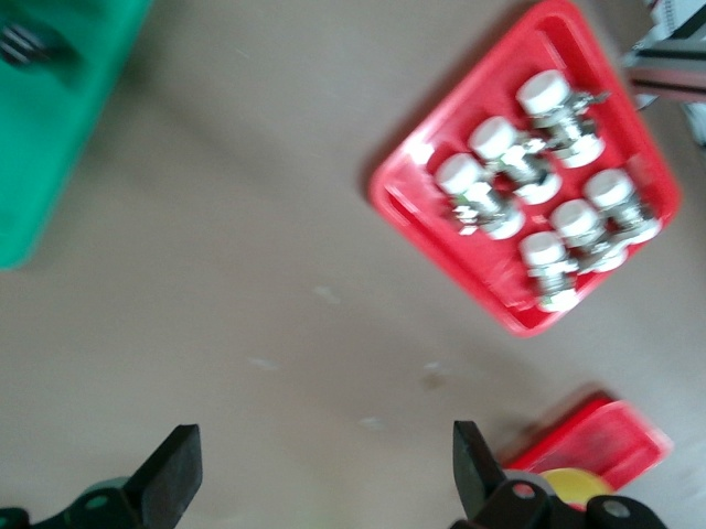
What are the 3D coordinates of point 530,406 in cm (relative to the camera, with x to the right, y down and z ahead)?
(28.7, 22.6, 70.3)

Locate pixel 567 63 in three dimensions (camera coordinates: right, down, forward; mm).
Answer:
(214, -209, 430)

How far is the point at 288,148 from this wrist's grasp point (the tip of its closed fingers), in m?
0.323

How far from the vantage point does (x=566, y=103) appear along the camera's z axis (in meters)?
0.423

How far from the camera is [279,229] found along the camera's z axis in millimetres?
465

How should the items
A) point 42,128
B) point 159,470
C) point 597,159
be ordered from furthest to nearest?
point 597,159, point 42,128, point 159,470

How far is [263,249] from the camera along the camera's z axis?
18.58 inches

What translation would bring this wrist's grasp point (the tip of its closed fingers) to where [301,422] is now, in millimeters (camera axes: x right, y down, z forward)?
(-69, 159, 451)

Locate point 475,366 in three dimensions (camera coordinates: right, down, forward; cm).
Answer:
(17.7, 14.4, 63.0)

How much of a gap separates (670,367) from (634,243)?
1.127ft

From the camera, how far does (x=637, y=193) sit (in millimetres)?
496

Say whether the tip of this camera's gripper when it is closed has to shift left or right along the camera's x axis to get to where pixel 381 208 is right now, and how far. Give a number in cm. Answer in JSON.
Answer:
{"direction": "right", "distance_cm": 3.6}

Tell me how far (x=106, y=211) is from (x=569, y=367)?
67.4cm

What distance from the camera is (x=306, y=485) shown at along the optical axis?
68.5 cm

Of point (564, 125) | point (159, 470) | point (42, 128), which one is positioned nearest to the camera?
point (159, 470)

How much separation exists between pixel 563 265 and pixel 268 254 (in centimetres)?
35.1

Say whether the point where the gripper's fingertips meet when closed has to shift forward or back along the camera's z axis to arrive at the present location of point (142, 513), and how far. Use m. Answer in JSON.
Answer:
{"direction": "back", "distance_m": 0.055}

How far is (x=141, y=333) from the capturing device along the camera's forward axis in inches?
19.36

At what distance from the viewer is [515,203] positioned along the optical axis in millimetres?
485

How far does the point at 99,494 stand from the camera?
0.343 feet

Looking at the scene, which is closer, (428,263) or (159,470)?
(159,470)

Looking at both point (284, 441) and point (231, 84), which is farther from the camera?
point (284, 441)

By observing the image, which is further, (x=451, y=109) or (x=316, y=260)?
(x=316, y=260)

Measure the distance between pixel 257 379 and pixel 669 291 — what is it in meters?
0.614

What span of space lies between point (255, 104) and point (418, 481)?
659mm

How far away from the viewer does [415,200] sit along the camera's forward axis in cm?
47.8

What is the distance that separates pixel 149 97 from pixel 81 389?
1.180ft
